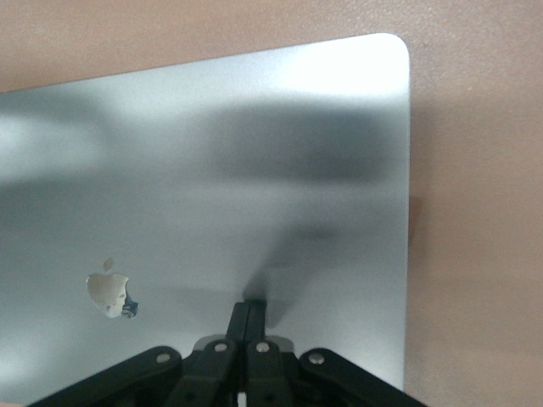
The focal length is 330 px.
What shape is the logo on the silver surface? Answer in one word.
Apple
I need to know which of the spot at 113,253 and the lid at 212,169 is farther from the camera.
spot at 113,253
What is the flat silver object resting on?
A tan surface
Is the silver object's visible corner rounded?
Yes, it is rounded.
